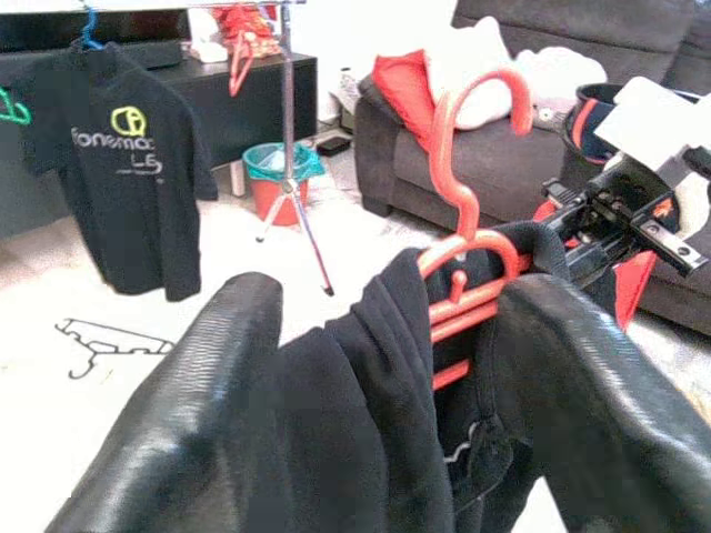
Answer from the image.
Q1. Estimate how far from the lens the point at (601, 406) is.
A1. about 6.2 cm

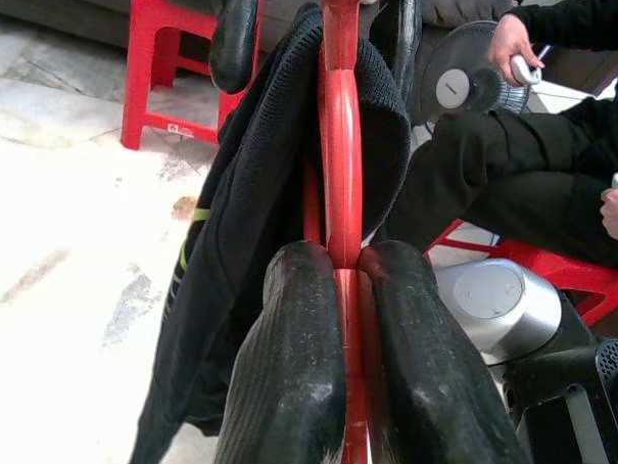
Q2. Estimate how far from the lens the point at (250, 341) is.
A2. about 6.5 cm

